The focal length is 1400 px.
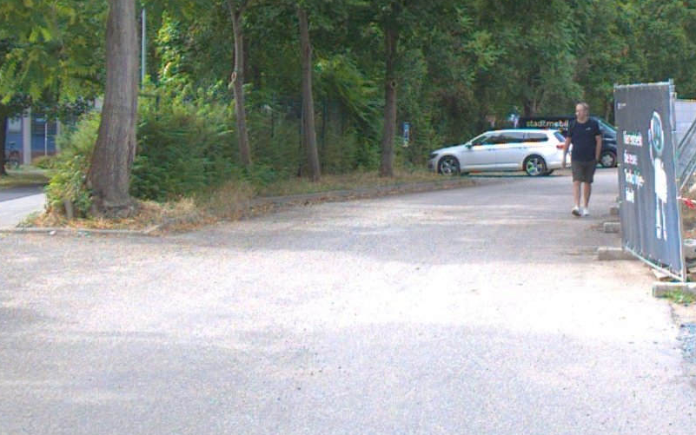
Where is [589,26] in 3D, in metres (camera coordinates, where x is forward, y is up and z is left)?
(56.42, 7.41, -9.85)

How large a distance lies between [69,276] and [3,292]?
1304 mm

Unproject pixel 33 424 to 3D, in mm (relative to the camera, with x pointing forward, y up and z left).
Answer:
(7466, -1016, 1626)

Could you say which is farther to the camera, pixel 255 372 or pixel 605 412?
pixel 255 372

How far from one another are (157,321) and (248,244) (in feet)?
22.9

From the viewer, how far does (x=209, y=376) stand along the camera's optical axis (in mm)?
8941

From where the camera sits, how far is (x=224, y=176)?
25600 millimetres

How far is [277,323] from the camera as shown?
37.0ft

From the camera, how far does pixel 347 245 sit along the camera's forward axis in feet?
60.4

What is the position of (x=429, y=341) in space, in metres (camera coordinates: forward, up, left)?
(10.41, -0.87, -0.61)

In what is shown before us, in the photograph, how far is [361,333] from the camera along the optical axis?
1074 centimetres

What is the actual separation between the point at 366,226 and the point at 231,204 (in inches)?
139

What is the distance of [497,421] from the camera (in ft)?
25.0

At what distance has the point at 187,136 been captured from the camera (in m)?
24.5

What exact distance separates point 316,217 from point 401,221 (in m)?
1.52

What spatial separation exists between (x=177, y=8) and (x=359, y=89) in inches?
785

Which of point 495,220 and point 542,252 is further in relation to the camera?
point 495,220

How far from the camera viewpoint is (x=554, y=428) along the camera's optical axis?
7.52 meters

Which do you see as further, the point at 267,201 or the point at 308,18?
the point at 308,18

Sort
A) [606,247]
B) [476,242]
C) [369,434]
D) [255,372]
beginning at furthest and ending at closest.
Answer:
[476,242], [606,247], [255,372], [369,434]

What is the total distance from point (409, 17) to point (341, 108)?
9.89 meters

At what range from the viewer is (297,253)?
17261 millimetres

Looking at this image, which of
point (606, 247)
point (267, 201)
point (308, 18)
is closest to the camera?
point (606, 247)
